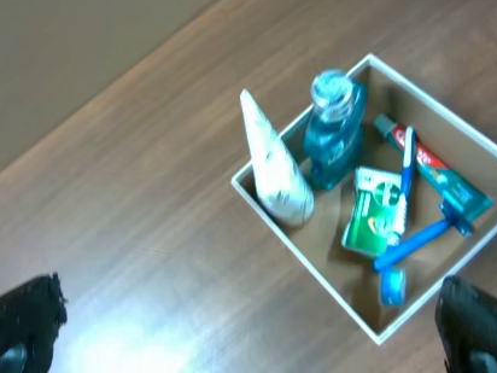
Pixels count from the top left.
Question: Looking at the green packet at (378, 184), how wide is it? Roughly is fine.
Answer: Approx. 4cm

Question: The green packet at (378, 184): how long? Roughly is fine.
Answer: Approx. 9cm

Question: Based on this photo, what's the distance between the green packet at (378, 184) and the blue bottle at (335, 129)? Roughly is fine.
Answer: Approx. 12cm

